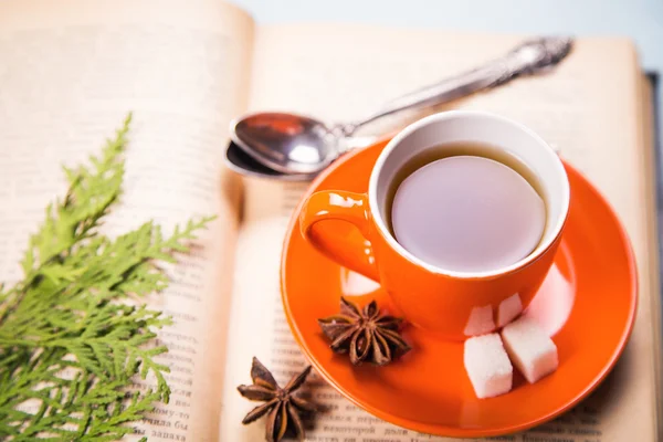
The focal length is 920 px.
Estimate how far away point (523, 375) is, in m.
0.331
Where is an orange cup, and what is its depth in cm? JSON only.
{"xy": [423, 279], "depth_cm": 30.2}
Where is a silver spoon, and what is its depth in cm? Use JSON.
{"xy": [323, 140], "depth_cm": 40.2}
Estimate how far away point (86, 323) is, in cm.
36.4
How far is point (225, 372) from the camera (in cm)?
36.7
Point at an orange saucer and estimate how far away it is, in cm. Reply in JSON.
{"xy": [437, 364], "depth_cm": 34.1}
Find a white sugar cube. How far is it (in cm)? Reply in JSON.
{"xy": [529, 348], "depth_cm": 32.6}
